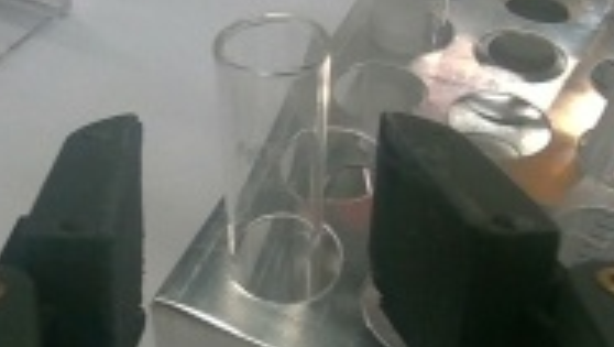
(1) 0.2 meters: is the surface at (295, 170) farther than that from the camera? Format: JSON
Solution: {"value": false}
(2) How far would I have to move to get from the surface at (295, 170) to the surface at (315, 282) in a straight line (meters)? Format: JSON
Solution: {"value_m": 0.022}
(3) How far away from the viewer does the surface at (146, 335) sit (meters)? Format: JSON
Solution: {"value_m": 0.186}
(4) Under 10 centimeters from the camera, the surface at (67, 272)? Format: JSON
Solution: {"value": true}
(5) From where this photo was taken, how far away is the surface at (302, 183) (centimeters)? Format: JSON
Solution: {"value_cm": 10.3}
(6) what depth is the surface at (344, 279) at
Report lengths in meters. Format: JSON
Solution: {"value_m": 0.116}
